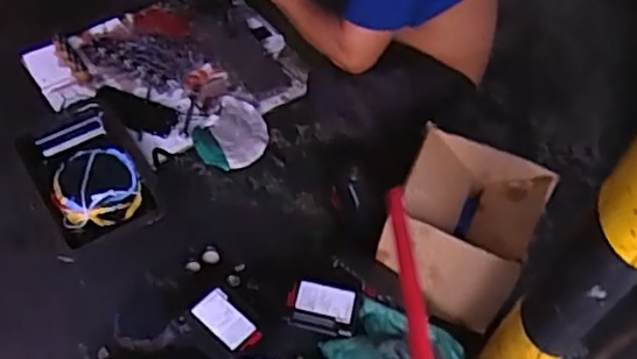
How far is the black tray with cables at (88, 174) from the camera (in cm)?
157.9
